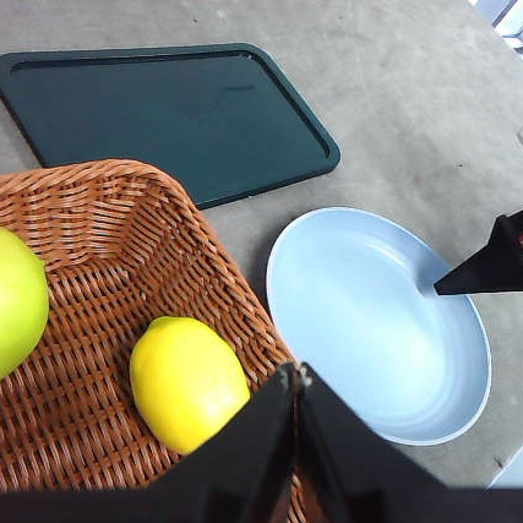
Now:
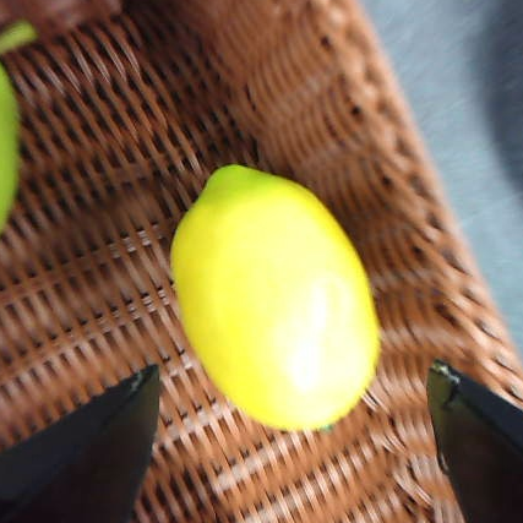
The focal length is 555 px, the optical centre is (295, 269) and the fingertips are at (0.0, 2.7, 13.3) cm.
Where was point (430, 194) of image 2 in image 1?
[266, 321]
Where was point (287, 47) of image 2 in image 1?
[186, 267]
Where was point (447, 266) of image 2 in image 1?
[282, 355]
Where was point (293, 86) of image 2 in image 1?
[190, 285]
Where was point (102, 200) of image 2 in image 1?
[77, 353]
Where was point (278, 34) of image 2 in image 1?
[181, 262]
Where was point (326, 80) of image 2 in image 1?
[208, 277]
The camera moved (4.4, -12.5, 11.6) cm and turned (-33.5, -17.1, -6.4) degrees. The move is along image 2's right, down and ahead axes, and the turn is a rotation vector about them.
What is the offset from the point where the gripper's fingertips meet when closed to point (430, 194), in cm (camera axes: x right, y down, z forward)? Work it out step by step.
Match in image 1: (266, 321)
Lens distortion: small
Corrected for the turn = (266, 321) rotated by (33.5, 17.1, 6.4) degrees = (461, -28)
Shift in y = -28 − 194 = -222 px
Pixels from centre = -28 − 269 = -297 px
Depth = (focal length × move down − pixels from centre × move ahead) ÷ shift = (555 × (-12.5) − (-297) × 11.6) ÷ (-222) = (-6937.5 − (-3445.2)) ÷ (-222) = -3492.3 ÷ (-222) = 15.7 cm
Right of the camera = (x − centre x) × depth ÷ focal length = (430 − 295) × 15.7 ÷ 555 = 3.8 cm
Down from the camera = (y − centre y) × depth ÷ focal length = (194 − 269) × 15.7 ÷ 555 = -2.1 cm
From the fingertips = (right, down, depth) − fingertips = (3.8, -2.1, 15.7) − (0.0, 2.7, 13.3) = (3.8, -4.8, 2.4) cm
Would closing now pinch that exact spot? no
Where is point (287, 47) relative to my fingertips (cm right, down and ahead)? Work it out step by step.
Match in image 1: (186, 267)
Lens distortion: small
Corrected for the turn = (186, 267) rotated by (33.5, 17.1, 6.4) degrees = (375, -106)
Shift in y = -106 − 47 = -153 px
Pixels from centre = -106 − 269 = -375 px
Depth = (focal length × move down − pixels from centre × move ahead) ÷ shift = (555 × (-12.5) − (-375) × 11.6) ÷ (-153) = (-6937.5 − (-4350)) ÷ (-153) = -2587.5 ÷ (-153) = 16.9 cm
Right of the camera = (x − centre x) × depth ÷ focal length = (287 − 295) × 16.9 ÷ 555 = -0.2 cm
Down from the camera = (y − centre y) × depth ÷ focal length = (47 − 269) × 16.9 ÷ 555 = -6.8 cm
From the fingertips = (right, down, depth) − fingertips = (-0.2, -6.8, 16.9) − (0.0, 2.7, 13.3) = (-0.2, -9.5, 3.6) cm
Would closing now pinch that exact spot? no
